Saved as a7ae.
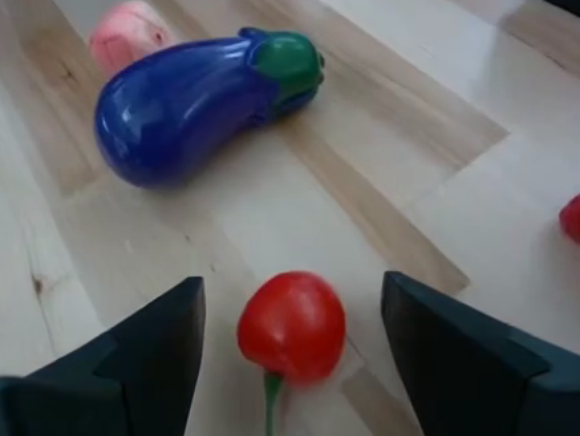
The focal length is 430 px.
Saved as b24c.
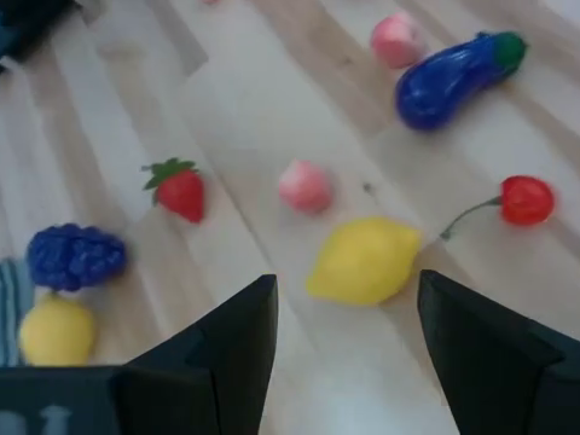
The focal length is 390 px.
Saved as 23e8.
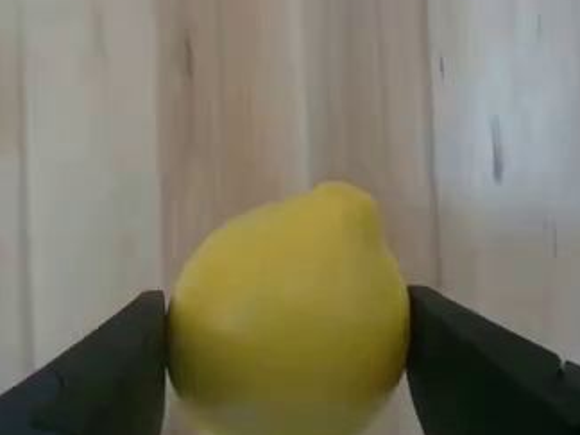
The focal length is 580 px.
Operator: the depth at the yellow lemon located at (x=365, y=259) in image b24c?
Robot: roughly 0.183 m
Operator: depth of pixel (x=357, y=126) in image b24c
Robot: roughly 0.249 m
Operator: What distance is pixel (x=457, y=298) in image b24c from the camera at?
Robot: roughly 0.083 m
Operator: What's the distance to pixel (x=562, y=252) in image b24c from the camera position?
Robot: roughly 0.182 m
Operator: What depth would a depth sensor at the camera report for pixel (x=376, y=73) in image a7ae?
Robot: roughly 0.159 m
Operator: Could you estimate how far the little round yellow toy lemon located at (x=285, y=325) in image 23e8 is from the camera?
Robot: roughly 0.090 m
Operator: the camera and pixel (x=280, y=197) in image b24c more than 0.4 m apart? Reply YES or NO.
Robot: NO
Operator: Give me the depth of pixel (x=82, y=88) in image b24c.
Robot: roughly 0.388 m
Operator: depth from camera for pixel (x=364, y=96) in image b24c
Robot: roughly 0.253 m
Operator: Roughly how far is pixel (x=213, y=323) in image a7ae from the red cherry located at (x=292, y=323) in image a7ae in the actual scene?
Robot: roughly 0.032 m
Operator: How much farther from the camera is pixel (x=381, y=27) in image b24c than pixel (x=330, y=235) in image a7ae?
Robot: 0.102 m
